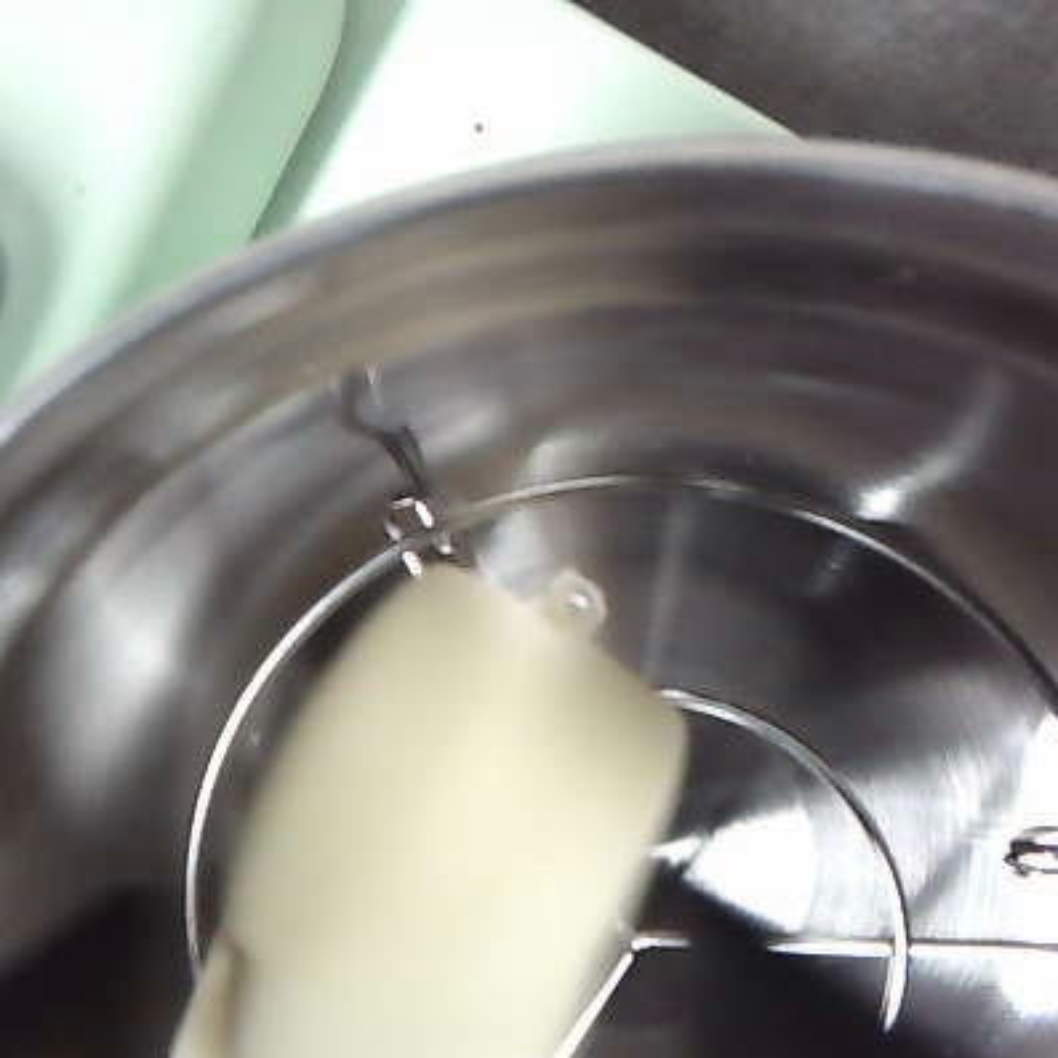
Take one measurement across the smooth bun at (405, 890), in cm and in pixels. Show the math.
Physical span ≈ 3.7 cm
Edge pixels: (248, 813), (609, 991)
Span in the image = sqrt((609 - 248)^2 + (991 - 813)^2) = 402 px
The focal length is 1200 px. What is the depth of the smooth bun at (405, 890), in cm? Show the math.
Depth = focal length * physical span / span in the image = 1200 * 3.7 / 402 = 11.0 cm
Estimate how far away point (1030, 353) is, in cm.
9.4
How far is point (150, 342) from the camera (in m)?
0.083
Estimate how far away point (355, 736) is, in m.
0.106
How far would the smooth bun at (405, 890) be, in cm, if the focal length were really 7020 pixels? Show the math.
Depth = focal length * physical span / span in the image = 7020 * 3.7 / 402 = 64.6 cm
